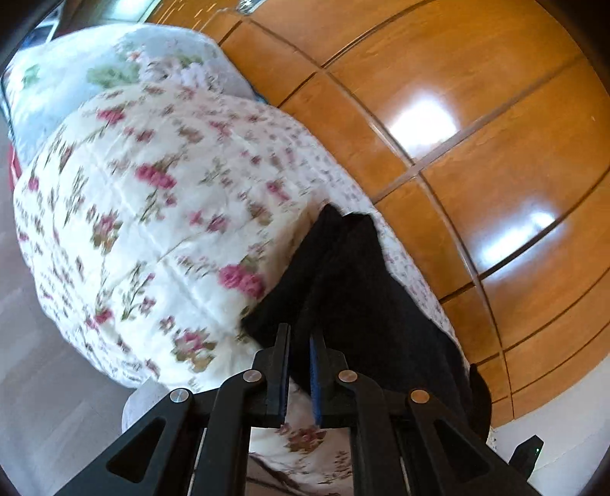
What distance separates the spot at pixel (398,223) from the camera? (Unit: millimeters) 624 millimeters.
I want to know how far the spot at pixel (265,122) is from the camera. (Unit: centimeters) 33.7 centimeters.
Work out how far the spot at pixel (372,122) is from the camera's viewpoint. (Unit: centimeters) 54.4 centimeters.
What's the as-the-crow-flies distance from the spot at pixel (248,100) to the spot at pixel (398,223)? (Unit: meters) 0.490 meters.
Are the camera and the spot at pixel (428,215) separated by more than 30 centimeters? Yes.
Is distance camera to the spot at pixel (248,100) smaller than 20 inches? Yes.
